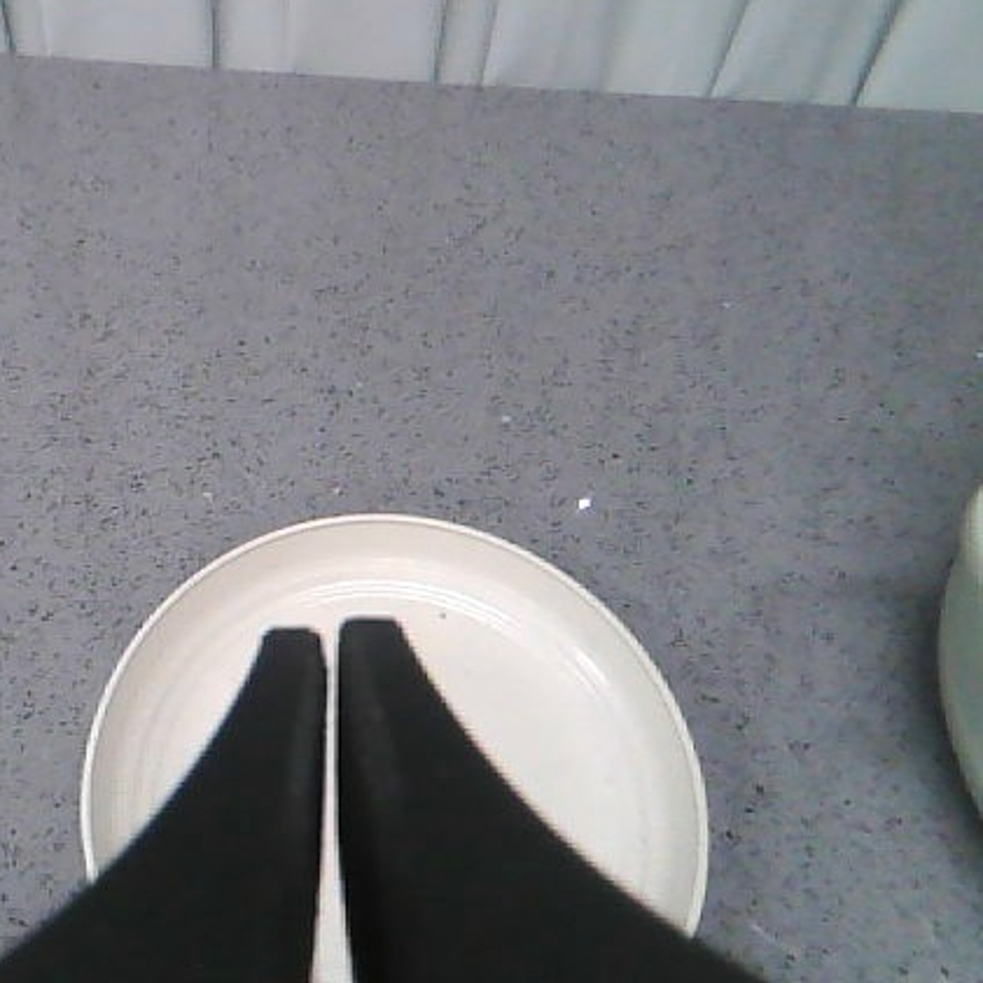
Operator: Side of the white plate with respect to the end effector: left or right?
Robot: right
Operator: How far does the hand have to reach forward to get level with the white plate in inches?
Robot: 9.7in
